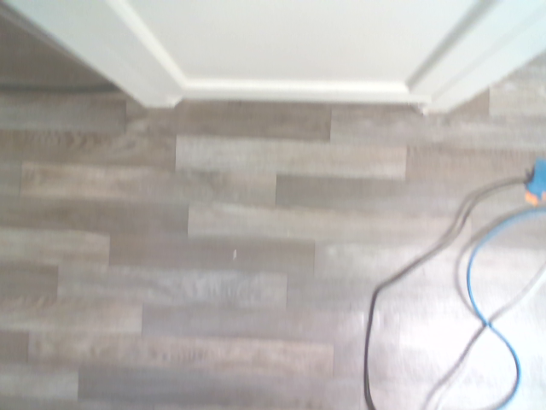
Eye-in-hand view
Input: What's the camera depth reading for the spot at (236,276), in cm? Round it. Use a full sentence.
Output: Along the camera's viewing axis, the spot at (236,276) is 100cm out.
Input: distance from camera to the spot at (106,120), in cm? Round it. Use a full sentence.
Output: The spot at (106,120) lies at roughly 101cm from the camera.
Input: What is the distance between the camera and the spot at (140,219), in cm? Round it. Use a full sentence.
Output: Seen from the camera, the spot at (140,219) lies at a depth of 101cm.
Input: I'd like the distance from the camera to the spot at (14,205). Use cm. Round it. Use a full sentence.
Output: The z-distance from the camera to the spot at (14,205) is 101cm.
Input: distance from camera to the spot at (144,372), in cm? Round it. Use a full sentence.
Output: The spot at (144,372) sits 101cm from the camera.
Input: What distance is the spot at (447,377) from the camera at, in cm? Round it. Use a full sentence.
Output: The spot at (447,377) lies at roughly 100cm from the camera.
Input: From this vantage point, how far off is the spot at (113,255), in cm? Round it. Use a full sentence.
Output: From the viewpoint of this photo, the spot at (113,255) is 101cm away.
